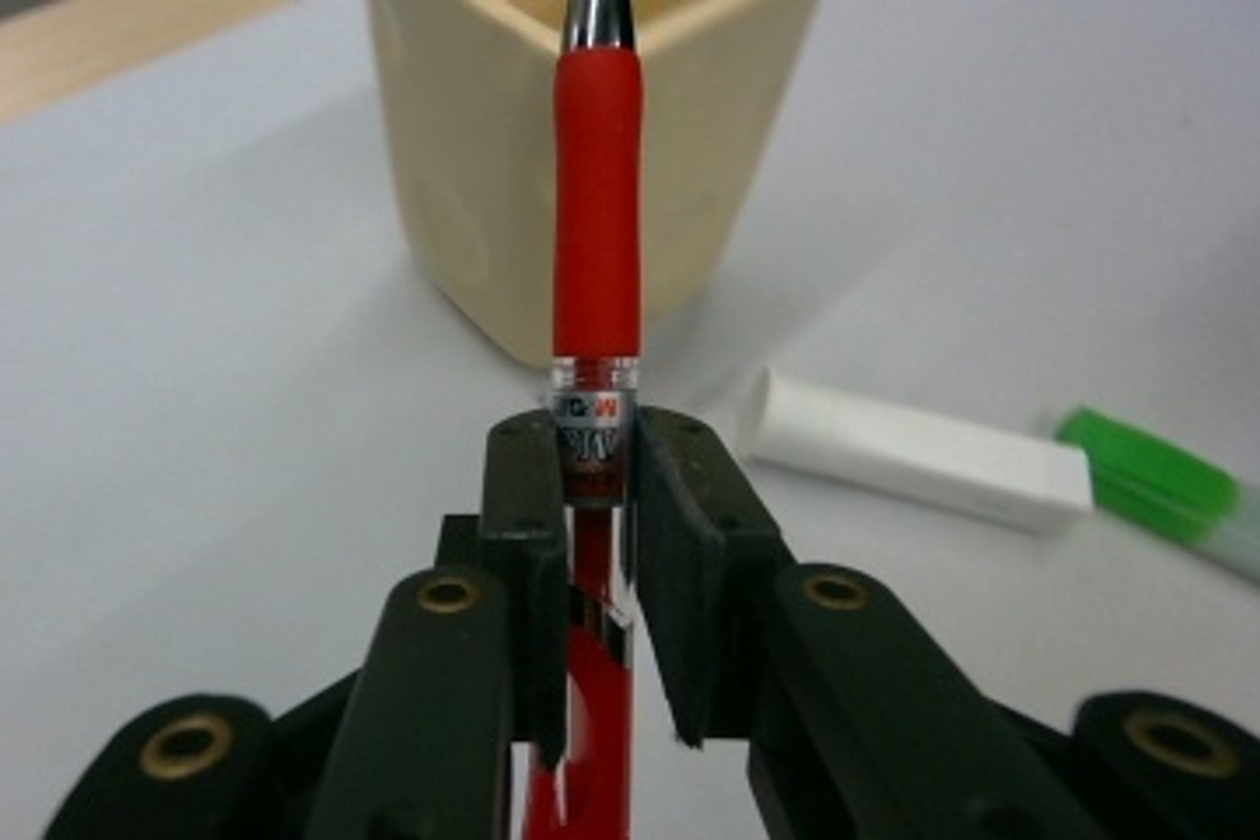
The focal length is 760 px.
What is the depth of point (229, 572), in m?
0.201
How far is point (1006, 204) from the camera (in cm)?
28.2
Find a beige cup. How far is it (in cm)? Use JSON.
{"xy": [467, 50], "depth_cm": 15.2}
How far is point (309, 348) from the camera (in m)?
0.238
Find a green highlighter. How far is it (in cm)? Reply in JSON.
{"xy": [1156, 484], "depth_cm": 20.9}
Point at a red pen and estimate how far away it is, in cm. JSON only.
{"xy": [575, 799], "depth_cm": 9.6}
